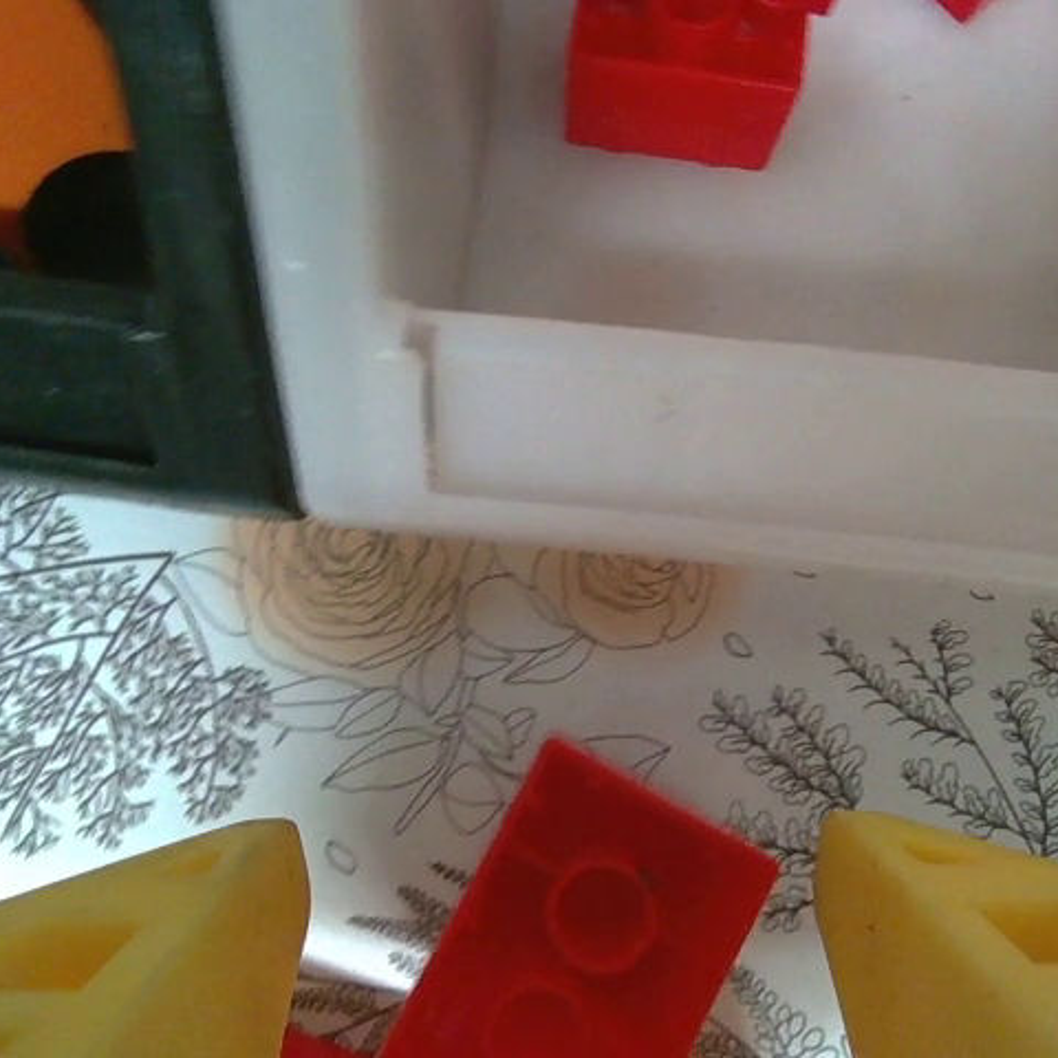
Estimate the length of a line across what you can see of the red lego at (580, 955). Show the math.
Actual size ≈ 3.1 cm
Opposite edges: (465, 894), (702, 1020)
Apparent size = √((702 − 465)² + (1020 − 894)²) = 268 px
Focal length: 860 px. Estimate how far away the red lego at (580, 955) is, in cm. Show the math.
Depth = focal length × actual size ÷ apparent size = 860 × 3.1 ÷ 268 = 9.9 cm
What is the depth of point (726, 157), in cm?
13.6
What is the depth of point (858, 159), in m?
0.139
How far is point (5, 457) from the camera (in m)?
0.101
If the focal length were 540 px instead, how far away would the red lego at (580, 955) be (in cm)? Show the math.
Depth = focal length × actual size ÷ apparent size = 540 × 3.1 ÷ 268 = 6.2 cm
